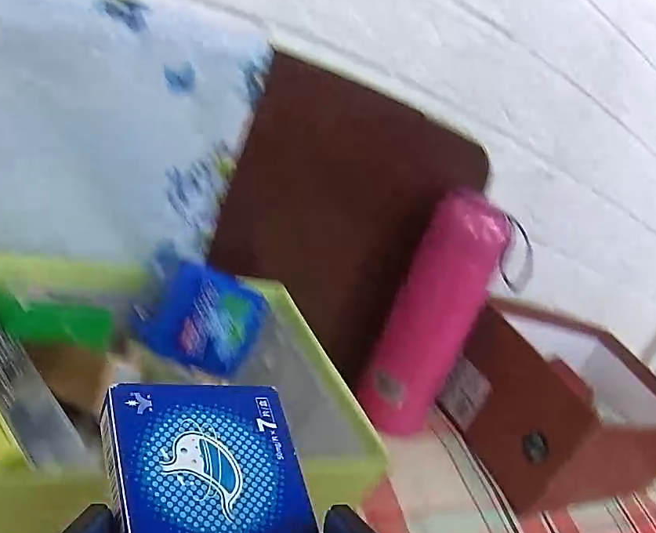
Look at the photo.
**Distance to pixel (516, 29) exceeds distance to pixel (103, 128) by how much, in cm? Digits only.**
11.1

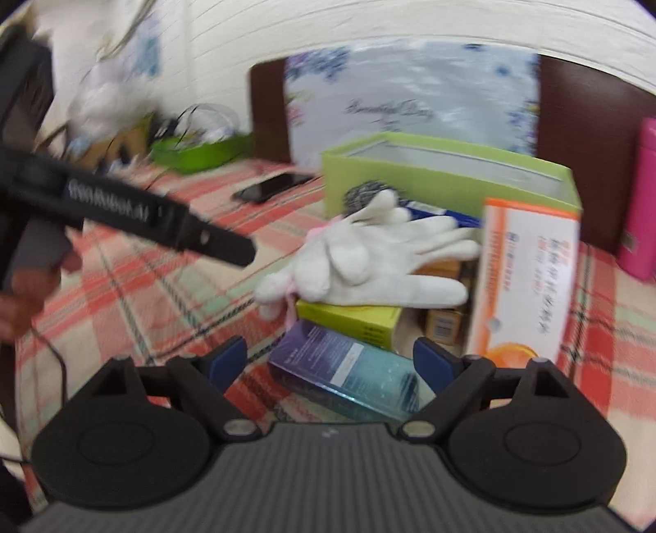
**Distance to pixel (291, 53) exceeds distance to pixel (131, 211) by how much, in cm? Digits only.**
45.8

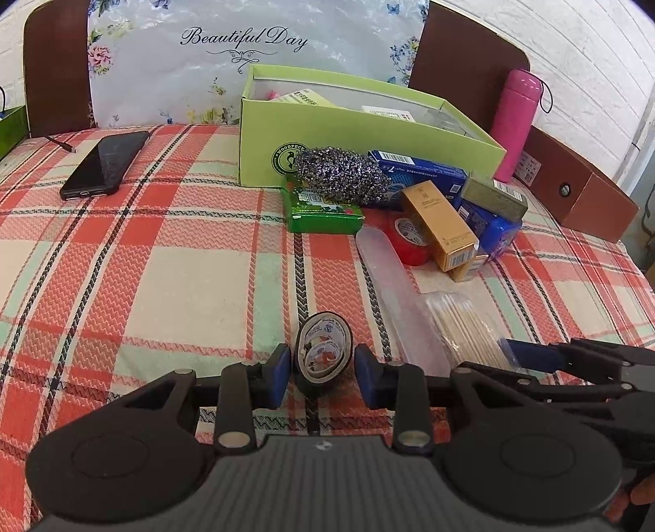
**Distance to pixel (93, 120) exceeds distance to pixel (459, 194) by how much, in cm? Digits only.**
8.0

